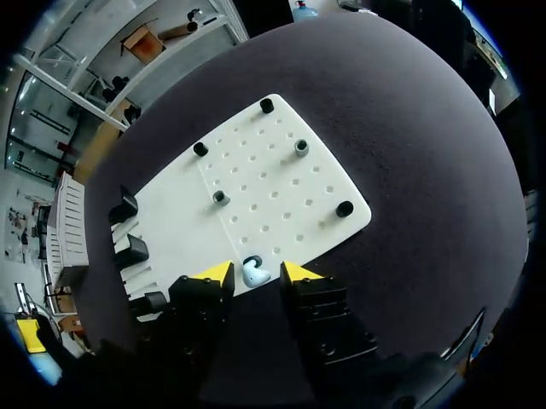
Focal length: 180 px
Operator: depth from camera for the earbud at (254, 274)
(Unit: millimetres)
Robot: Close to 106 millimetres.
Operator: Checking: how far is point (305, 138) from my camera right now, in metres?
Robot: 0.153 metres.
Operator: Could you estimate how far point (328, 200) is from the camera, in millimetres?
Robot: It's roughly 135 millimetres from the lens.
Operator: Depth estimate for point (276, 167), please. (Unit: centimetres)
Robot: It's 15.3 centimetres away.
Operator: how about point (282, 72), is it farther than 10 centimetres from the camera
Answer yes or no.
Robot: yes
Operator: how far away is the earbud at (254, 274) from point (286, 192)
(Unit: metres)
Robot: Close to 0.070 metres.
